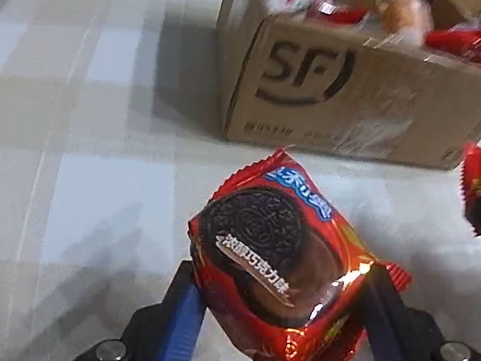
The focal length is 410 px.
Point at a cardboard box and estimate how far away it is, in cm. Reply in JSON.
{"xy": [308, 84], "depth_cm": 22.6}
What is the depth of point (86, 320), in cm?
14.5
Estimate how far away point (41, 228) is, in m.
0.164
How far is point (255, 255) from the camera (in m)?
0.107
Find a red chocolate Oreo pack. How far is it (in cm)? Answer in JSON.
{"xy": [282, 268], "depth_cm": 10.6}
